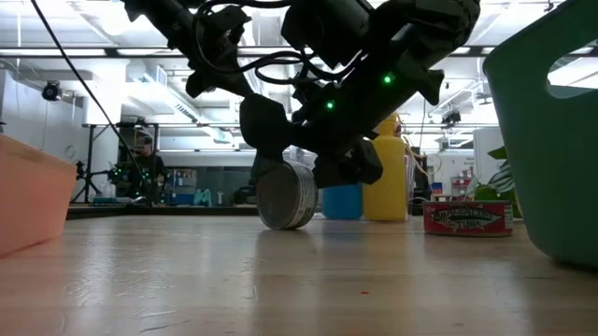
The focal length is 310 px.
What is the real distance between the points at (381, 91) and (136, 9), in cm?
39.6
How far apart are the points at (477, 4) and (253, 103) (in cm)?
23.5
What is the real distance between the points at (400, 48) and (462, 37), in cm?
5.4
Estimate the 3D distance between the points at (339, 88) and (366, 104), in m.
0.034
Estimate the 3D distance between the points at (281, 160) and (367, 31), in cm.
14.3
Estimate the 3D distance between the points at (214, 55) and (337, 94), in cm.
24.6
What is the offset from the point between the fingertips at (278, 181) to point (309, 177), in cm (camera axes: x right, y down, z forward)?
4.0, -0.5, 1.0
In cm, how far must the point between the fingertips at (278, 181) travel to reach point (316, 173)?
5.0
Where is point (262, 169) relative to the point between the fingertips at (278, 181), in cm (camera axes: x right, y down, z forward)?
-1.5, -1.6, -5.8
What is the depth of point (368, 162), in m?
0.358
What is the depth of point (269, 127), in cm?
28.1
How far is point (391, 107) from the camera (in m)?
0.281
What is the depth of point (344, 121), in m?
0.284
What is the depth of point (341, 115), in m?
0.288
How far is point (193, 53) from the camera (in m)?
0.453
